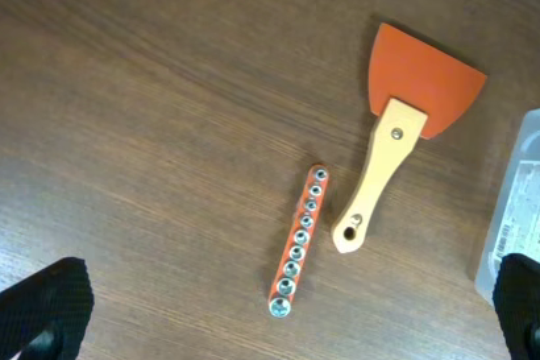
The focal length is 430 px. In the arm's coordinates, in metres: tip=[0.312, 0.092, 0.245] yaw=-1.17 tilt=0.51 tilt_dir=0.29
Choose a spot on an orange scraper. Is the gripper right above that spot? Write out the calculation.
Orange scraper: at (424, 87)
Where the gripper would land: (274, 184)
Error right in the image ~ 0.121 m
Error up in the image ~ 0.080 m
Image right, in the arm's axes = (cos(yaw), sin(yaw)) = (cos(-1.17), sin(-1.17)) = (0.390, -0.921)
Image up, in the arm's axes = (-sin(yaw), cos(yaw)) = (0.921, 0.390)
Move = error right * image right + error up * image up = 0.121 * (0.390, -0.921) + 0.080 * (0.921, 0.390) = (0.121, -0.080) m
Goal = tip + move = (0.312, 0.092) + (0.121, -0.080) = (0.433, 0.012) m
Length of the move = sqrt(0.121**2 + (-0.080)**2) = 0.145 m
Lined up (within 0.02 m)? 0.145 >= 0.02, so no
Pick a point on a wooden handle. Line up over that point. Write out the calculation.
Wooden handle: at (398, 127)
Where the gripper would land: (274, 184)
Error right in the image ~ 0.098 m
Error up in the image ~ 0.047 m
Image right, in the arm's axes = (cos(yaw), sin(yaw)) = (cos(-1.17), sin(-1.17)) = (0.390, -0.921)
Image up, in the arm's axes = (-sin(yaw), cos(yaw)) = (0.921, 0.390)
Move = error right * image right + error up * image up = 0.098 * (0.390, -0.921) + 0.047 * (0.921, 0.390) = (0.082, -0.072) m
Goal = tip + move = (0.312, 0.092) + (0.082, -0.072) = (0.394, 0.020) m
Length of the move = sqrt(0.082**2 + (-0.072)**2) = 0.109 m
Lined up to begin with (within 0.02 m)? 0.109 >= 0.02, so no
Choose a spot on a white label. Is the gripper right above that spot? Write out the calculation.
White label: at (539, 177)
Where the gripper would land: (274, 184)
Error right in the image ~ 0.191 m
Error up in the image ~ 0.010 m
Image right, in the arm's axes = (cos(yaw), sin(yaw)) = (cos(-1.17), sin(-1.17)) = (0.390, -0.921)
Image up, in the arm's axes = (-sin(yaw), cos(yaw)) = (0.921, 0.390)
Move = error right * image right + error up * image up = 0.191 * (0.390, -0.921) + 0.010 * (0.921, 0.390) = (0.084, -0.172) m
Goal = tip + move = (0.312, 0.092) + (0.084, -0.172) = (0.396, -0.080) m
Length of the move = sqrt(0.084**2 + (-0.172)**2) = 0.191 m
Lined up (within 0.02 m)? 0.191 >= 0.02, so no
